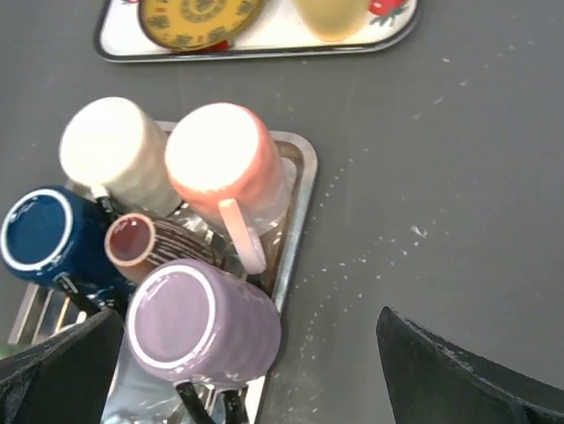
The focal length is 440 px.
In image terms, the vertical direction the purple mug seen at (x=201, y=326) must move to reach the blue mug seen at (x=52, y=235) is up.
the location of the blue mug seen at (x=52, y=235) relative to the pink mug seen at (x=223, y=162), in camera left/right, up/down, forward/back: 6 inches left, 2 inches down and 1 inch forward
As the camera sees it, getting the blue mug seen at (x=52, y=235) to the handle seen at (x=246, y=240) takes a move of 6 inches right, 0 inches down and 1 inch back.
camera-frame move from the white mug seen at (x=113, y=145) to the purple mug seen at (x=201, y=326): 3 inches right, 5 inches down and 3 inches back
